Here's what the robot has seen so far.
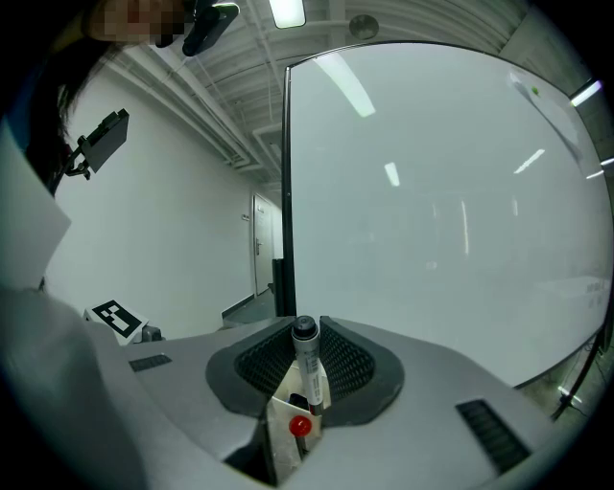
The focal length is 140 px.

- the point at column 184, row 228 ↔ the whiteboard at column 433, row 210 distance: 1791 millimetres
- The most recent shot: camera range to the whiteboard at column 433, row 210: 162 millimetres
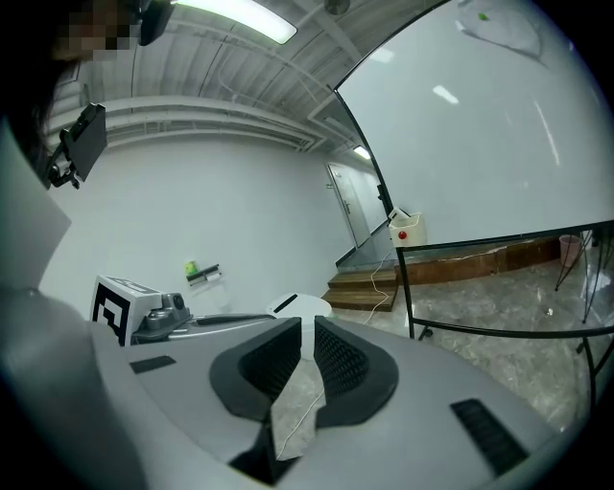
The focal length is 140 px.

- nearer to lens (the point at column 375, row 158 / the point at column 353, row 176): the point at column 375, row 158
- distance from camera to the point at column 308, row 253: 2025 millimetres
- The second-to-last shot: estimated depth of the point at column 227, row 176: 1921 millimetres
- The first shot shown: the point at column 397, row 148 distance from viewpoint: 178 millimetres
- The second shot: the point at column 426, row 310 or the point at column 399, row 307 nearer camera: the point at column 426, row 310
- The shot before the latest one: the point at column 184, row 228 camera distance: 1220 millimetres
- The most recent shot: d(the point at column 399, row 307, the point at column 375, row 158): 1436 millimetres
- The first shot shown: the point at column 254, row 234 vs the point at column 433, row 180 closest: the point at column 433, row 180
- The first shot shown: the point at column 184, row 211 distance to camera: 1224 millimetres
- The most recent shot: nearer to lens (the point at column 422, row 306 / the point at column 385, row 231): the point at column 422, row 306
